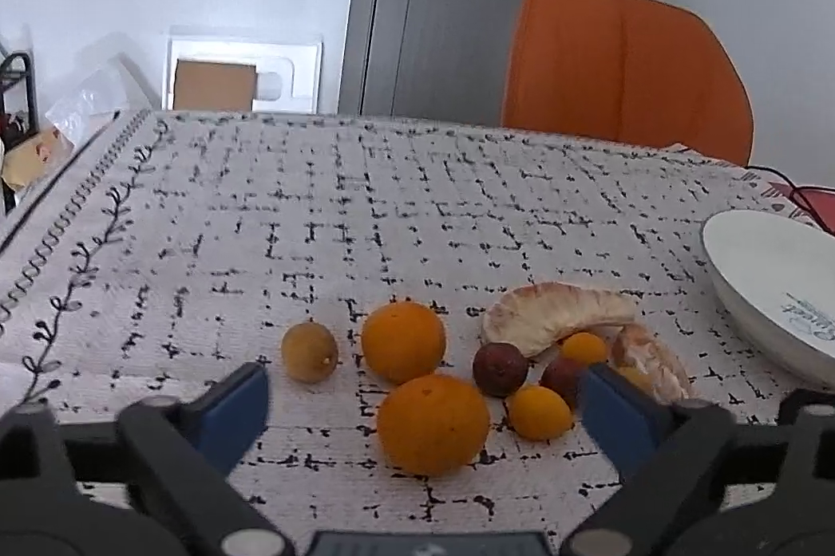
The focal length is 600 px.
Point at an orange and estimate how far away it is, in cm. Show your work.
Position in the image: (432, 423)
Opposite edges: (380, 443), (486, 405)
Apparent size = sqrt((486 - 380)^2 + (443 - 405)^2) = 113 px
True size: about 4.3 cm
Distance = focal length * true size / apparent size = 600 * 4.3 / 113 = 22.8 cm
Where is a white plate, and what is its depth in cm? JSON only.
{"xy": [804, 297], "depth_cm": 38.2}
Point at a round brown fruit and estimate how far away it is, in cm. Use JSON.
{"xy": [503, 366], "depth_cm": 26.1}
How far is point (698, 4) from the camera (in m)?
1.413
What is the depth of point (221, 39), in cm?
158.1
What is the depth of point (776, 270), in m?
0.400
